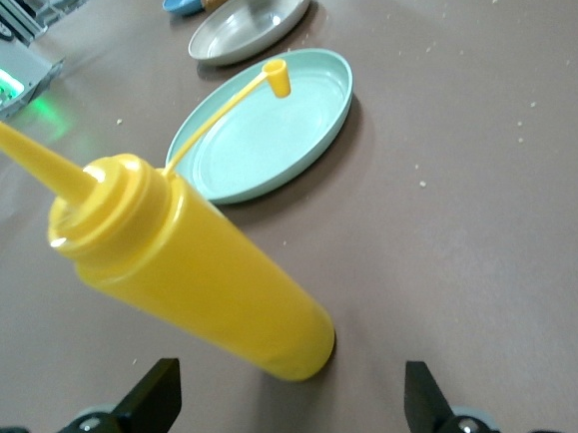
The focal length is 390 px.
| closer to TCP (the yellow squeeze bottle/the mint green plate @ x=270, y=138) | The yellow squeeze bottle. |
